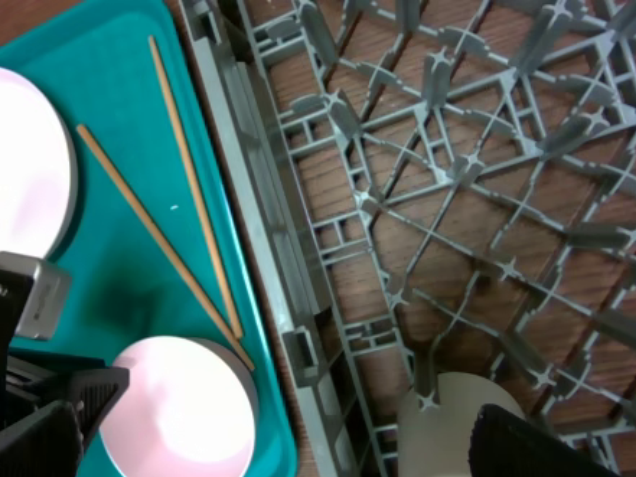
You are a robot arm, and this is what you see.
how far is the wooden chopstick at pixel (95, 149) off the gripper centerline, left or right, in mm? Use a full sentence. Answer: Compared with the fingertips, the wooden chopstick at pixel (95, 149) sits off to the side by 144 millimeters to the left.
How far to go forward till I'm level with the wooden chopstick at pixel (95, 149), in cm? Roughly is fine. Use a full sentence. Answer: The approach-axis offset between the TCP and the wooden chopstick at pixel (95, 149) is 30 centimeters.
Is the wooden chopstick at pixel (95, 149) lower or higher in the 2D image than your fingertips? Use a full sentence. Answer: The wooden chopstick at pixel (95, 149) is higher in the 2D image.
